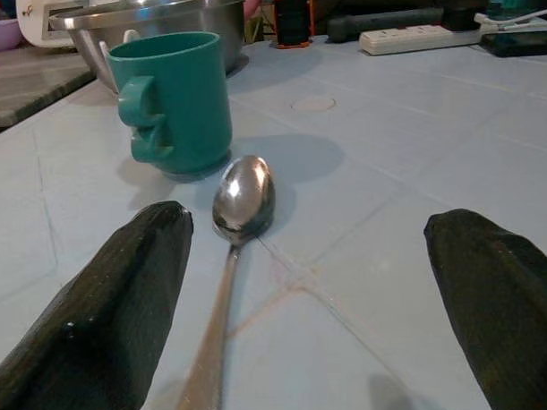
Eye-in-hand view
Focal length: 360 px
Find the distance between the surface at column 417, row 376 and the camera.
136 mm or so.
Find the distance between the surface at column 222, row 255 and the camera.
Approximately 199 mm.
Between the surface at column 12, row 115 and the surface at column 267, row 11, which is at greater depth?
The surface at column 267, row 11 is the more distant one.
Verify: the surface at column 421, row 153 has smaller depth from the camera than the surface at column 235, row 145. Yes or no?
Yes.
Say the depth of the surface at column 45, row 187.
Roughly 285 mm from the viewpoint.
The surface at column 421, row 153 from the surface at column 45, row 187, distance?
It comes to 292 mm.
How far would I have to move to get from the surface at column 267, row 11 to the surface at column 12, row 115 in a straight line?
Straight line: 412 mm.
